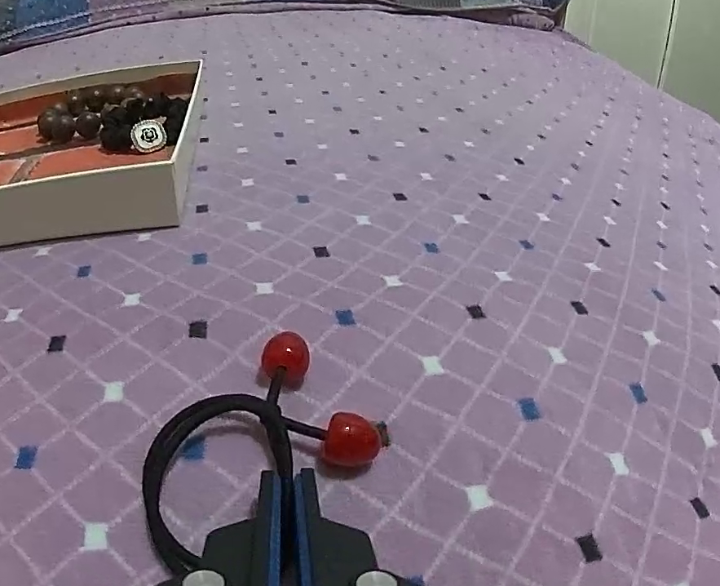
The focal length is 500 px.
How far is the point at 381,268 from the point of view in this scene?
0.711ft

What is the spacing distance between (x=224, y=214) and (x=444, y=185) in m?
0.129

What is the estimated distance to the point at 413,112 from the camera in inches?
15.70

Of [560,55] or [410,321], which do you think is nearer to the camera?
[410,321]

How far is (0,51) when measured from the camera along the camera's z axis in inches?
30.14

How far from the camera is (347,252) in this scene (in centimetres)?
22.5

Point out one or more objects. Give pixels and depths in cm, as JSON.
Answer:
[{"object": "bed", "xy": [525, 210], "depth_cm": 27.7}]

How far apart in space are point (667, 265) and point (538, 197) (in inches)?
3.50

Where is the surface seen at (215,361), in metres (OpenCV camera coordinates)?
(-0.048, 0.022, 0.161)

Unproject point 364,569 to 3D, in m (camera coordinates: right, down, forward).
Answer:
(0.002, 0.050, 0.082)

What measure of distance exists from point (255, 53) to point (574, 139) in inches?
14.39

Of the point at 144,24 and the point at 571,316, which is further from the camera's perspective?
the point at 144,24

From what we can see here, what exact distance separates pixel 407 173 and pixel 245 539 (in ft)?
0.816

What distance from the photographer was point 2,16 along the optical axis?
2.494 feet

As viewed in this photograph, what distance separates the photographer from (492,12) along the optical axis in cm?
107.3

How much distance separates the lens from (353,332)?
0.181 metres

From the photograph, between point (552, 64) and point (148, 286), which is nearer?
point (148, 286)

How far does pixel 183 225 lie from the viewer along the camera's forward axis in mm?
234
